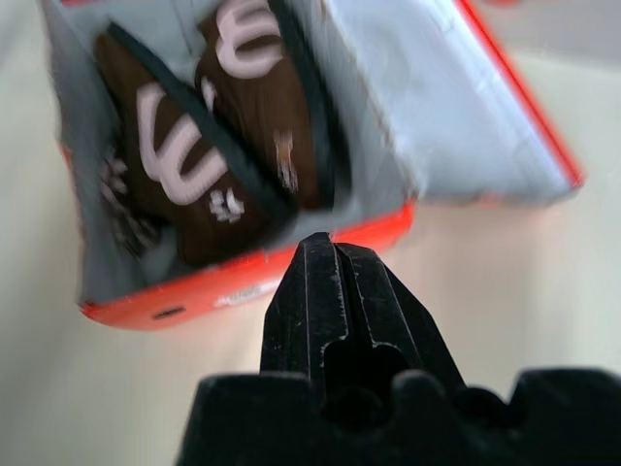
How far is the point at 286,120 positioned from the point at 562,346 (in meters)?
0.183

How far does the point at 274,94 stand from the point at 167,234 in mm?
94

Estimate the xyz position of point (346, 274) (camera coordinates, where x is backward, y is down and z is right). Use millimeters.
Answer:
(-75, 8, 8)

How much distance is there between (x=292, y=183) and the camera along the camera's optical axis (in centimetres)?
18.3

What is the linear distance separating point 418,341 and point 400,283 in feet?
0.045

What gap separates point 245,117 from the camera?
18.7 cm

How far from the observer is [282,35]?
0.193 metres

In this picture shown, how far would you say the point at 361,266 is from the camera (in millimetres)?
75

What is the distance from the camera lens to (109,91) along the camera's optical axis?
0.220 meters

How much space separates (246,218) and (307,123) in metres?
0.052

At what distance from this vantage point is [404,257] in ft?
0.671

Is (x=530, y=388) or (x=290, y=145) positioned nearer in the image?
(x=530, y=388)

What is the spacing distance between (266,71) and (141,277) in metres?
0.122

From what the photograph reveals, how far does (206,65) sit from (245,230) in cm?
9.2

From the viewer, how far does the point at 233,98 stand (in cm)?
19.1

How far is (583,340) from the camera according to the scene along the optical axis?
20.1cm

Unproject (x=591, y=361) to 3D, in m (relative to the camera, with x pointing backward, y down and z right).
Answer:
(-0.197, 0.068, 0.149)

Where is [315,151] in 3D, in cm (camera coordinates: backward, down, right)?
(-17.5, -3.6, 0.5)

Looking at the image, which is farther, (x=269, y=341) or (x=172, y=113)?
(x=172, y=113)

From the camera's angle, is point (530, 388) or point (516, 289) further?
point (516, 289)

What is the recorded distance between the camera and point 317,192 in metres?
0.181
